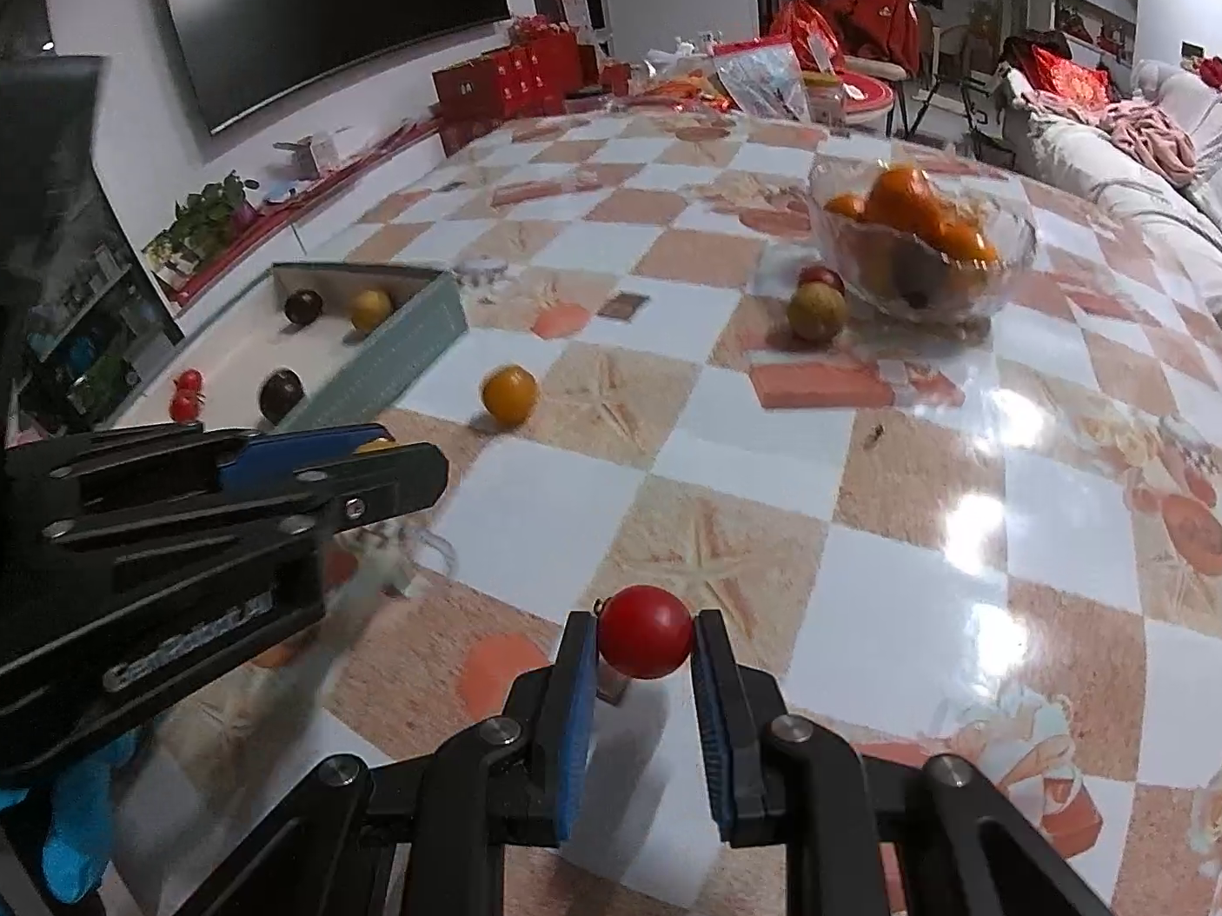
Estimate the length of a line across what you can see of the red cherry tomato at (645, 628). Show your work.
Real size ~ 2.1 cm
Opposite edges: (640, 678), (650, 586)
Size in pixels = sqrt((650 - 640)**2 + (678 - 586)**2) = 93 px
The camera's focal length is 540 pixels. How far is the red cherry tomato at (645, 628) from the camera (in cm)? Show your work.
Distance from the camera = focal length * real size / size in pixels = 540 * 2.1 / 93 = 12.2 cm
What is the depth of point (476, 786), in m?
0.06
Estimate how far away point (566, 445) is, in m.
0.20
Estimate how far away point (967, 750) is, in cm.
11.8
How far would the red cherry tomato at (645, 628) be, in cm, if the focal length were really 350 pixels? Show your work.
Distance from the camera = focal length * real size / size in pixels = 350 * 2.1 / 93 = 7.9 cm
